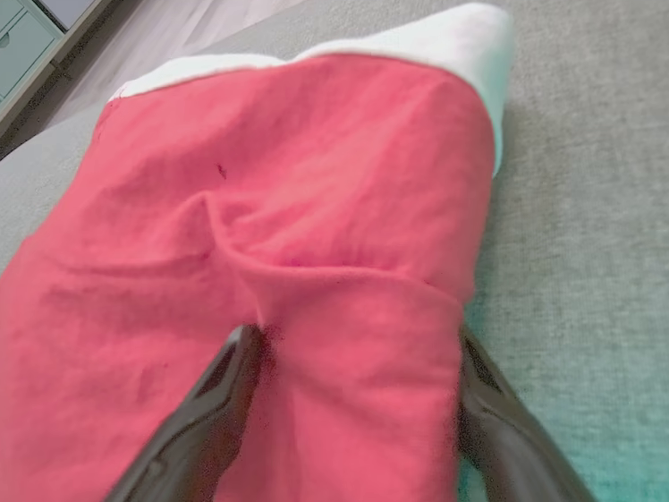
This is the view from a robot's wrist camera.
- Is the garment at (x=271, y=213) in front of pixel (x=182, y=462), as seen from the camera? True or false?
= false
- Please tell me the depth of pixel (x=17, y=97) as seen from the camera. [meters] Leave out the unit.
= 1.840
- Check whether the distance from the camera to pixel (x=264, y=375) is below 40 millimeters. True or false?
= false
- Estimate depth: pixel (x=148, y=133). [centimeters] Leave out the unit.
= 13.1
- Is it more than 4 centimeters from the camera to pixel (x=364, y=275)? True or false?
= true
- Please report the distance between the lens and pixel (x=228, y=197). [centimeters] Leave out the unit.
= 10.8
